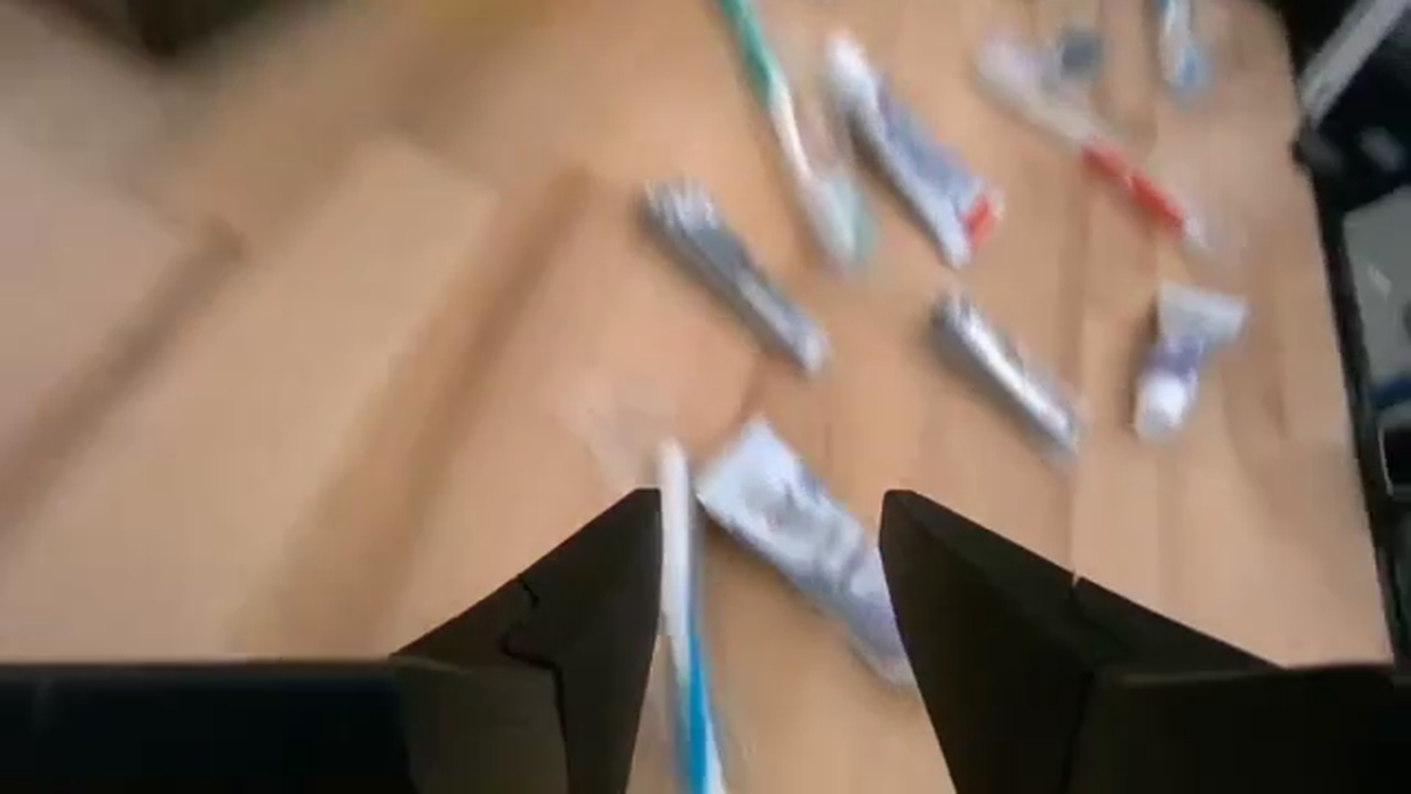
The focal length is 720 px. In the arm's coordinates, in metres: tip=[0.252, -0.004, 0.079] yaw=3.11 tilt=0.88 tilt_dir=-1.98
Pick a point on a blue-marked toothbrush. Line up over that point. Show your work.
Blue-marked toothbrush: pixel (684, 638)
Where the gripper would land: (608, 618)
Error right in the picture ~ 0.018 m
Error up in the picture ~ -0.005 m
Picture right, in the arm's axes = (cos(yaw), sin(yaw)) = (cos(3.11), sin(3.11)) = (-1.000, 0.032)
Picture up, in the arm's axes = (-sin(yaw), cos(yaw)) = (-0.032, -1.000)
Move = error right * picture right + error up * picture up = 0.018 * (-1.000, 0.032) + (-0.005) * (-0.032, -1.000) = (-0.018, 0.006) m
Target = tip + move = (0.252, -0.004) + (-0.018, 0.006) = (0.234, 0.002) m
Length of the move = sqrt((-0.018)**2 + 0.006**2) = 0.019 m
Already lined up (within 0.02 m)? 0.019 < 0.02, so yes
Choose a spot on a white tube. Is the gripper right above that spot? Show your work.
White tube: pixel (792, 530)
Where the gripper would land: (608, 618)
Error right in the picture ~ 0.048 m
Error up in the picture ~ 0.025 m
Picture right, in the arm's axes = (cos(yaw), sin(yaw)) = (cos(3.11), sin(3.11)) = (-1.000, 0.032)
Picture up, in the arm's axes = (-sin(yaw), cos(yaw)) = (-0.032, -1.000)
Move = error right * picture right + error up * picture up = 0.048 * (-1.000, 0.032) + 0.025 * (-0.032, -1.000) = (-0.049, -0.023) m
Target = tip + move = (0.252, -0.004) + (-0.049, -0.023) = (0.203, -0.027) m
Length of the move = sqrt((-0.049)**2 + (-0.023)**2) = 0.054 m
Lined up (within 0.02 m)? 0.054 >= 0.02, so no
